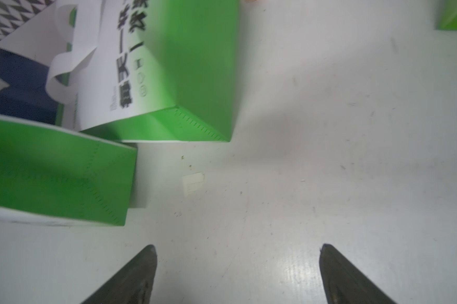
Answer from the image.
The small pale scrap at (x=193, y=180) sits sixteen centimetres from the gripper's fingertips.
